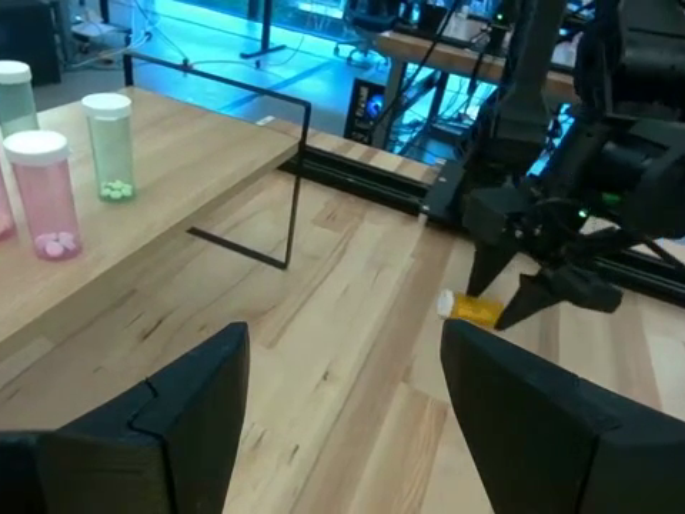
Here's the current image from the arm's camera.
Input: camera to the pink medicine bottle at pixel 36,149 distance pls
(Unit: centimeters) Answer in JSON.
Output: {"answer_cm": 20.8}
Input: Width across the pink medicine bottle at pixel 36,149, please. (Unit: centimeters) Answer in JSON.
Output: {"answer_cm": 2.4}
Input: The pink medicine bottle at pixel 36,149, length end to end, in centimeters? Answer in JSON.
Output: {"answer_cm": 6.5}
